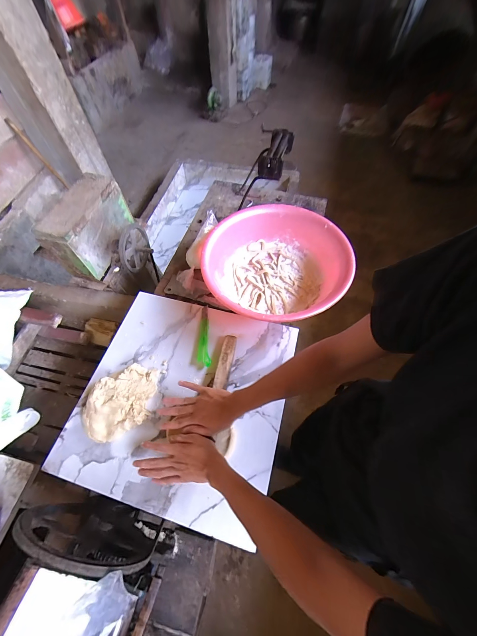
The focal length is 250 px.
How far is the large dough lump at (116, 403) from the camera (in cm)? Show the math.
Edge pixels: (83, 424), (160, 374)
Actual size ~ 22.5 cm
Size in pixels = sqrt((160 - 83)**2 + (424 - 374)**2) = 92 px
Distance from the camera = focal length * actual size / size in pixels = 250 * 22.5 / 92 = 61.1 cm
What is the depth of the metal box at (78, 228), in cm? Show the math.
Edge pixels: (117, 184), (53, 257)
Actual size ~ 39.0 cm
Size in pixels = sqrt((117 - 53)**2 + (257 - 184)**2) = 97 px
Distance from the camera = focal length * actual size / size in pixels = 250 * 39.0 / 97 = 100.5 cm
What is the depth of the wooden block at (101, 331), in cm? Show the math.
Edge pixels: (84, 326), (115, 333)
Actual size ~ 14.1 cm
Size in pixels = sqrt((115 - 84)**2 + (333 - 326)**2) = 32 px
Distance from the camera = focal length * actual size / size in pixels = 250 * 14.1 / 32 = 110.2 cm
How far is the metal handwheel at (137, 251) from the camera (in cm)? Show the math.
Edge pixels: (135, 222), (135, 274)
Actual size ~ 22.3 cm
Size in pixels = 274 - 222 = 52 px
Distance from the camera = focal length * actual size / size in pixels = 250 * 22.3 / 52 = 107.2 cm
